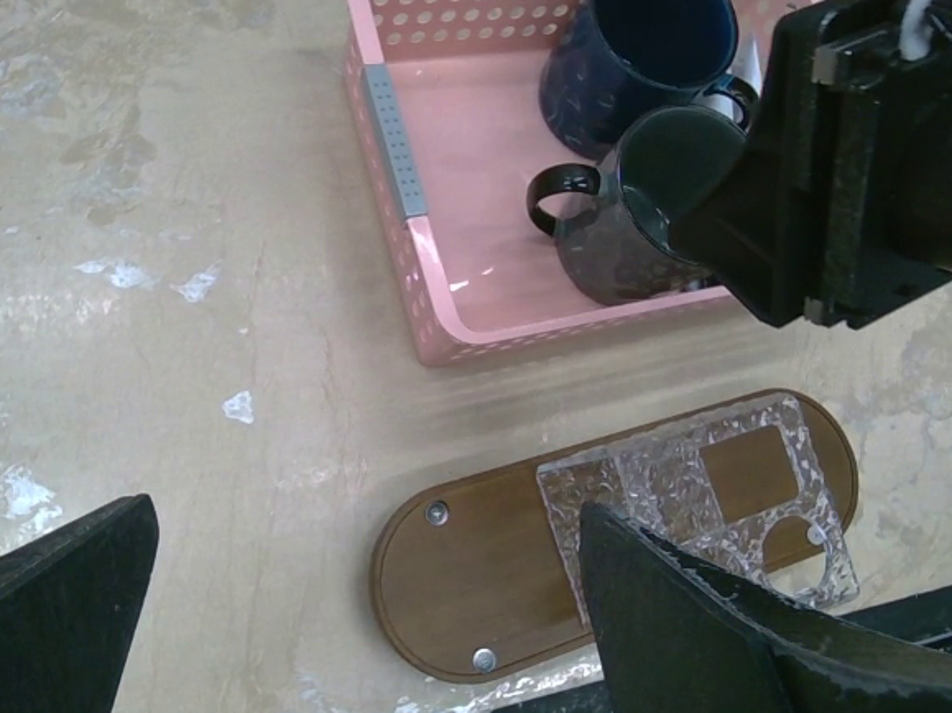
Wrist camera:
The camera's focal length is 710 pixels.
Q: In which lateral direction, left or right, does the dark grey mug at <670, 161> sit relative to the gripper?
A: Right
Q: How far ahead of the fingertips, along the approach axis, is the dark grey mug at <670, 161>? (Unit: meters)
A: 0.264 m
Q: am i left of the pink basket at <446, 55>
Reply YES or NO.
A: YES
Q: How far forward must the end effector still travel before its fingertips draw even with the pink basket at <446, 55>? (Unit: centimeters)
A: 37.3 cm
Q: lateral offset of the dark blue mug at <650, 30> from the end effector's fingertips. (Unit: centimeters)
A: Right 16.1 cm
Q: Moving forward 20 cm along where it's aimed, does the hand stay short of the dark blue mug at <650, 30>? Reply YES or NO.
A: YES
